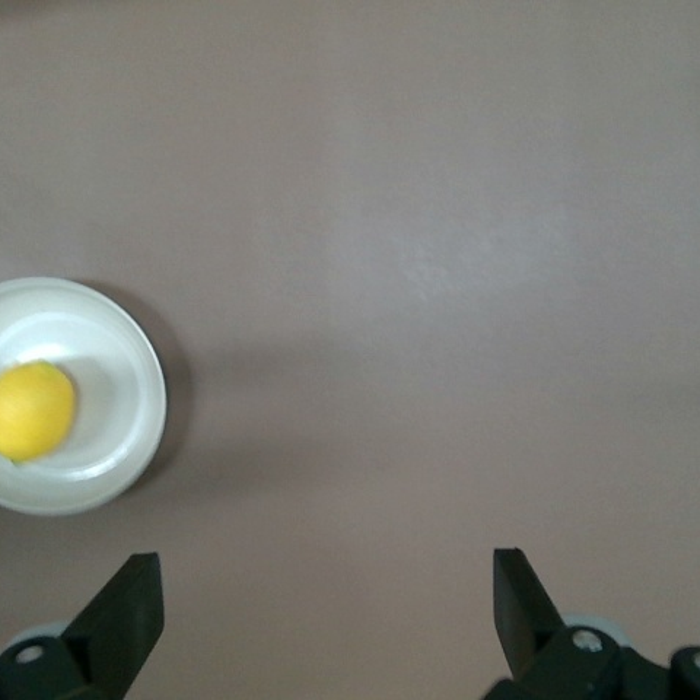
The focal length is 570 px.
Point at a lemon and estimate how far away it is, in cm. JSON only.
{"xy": [28, 404], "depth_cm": 43.7}
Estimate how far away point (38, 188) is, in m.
0.481
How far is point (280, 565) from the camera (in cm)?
50.8
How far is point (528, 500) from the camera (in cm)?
51.3
